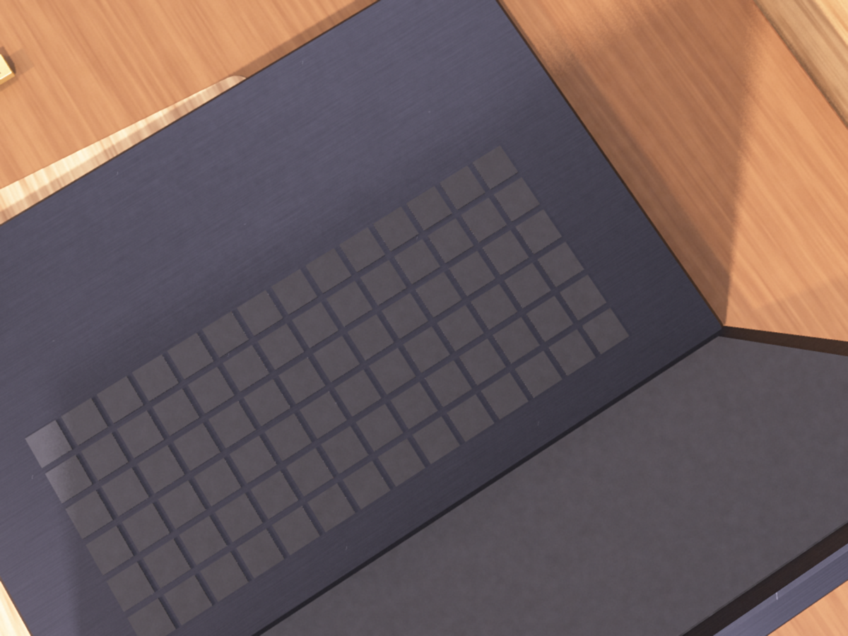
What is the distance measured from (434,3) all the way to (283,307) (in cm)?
17.0

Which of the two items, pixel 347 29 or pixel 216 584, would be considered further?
pixel 347 29

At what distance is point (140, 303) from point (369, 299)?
0.356 ft

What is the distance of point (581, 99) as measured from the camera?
48.0 cm

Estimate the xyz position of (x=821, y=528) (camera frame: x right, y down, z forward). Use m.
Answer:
(0.103, 0.055, 0.245)

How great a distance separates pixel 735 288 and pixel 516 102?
0.463 feet

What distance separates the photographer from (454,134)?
0.46m

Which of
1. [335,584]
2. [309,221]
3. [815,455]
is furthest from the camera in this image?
[309,221]

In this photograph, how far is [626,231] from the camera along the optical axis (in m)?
0.46

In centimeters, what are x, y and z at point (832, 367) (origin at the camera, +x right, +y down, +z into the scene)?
(14.4, 1.7, 33.5)

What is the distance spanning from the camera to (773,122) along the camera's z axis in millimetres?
478

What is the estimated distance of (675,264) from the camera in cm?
45.4

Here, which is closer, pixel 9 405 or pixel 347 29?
pixel 9 405

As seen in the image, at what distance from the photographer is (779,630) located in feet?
1.44

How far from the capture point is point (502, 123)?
464 millimetres

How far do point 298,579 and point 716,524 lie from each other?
0.711 ft

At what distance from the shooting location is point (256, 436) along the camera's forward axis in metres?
0.44

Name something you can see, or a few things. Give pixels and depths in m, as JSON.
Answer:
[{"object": "laptop", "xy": [397, 374], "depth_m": 0.444}]
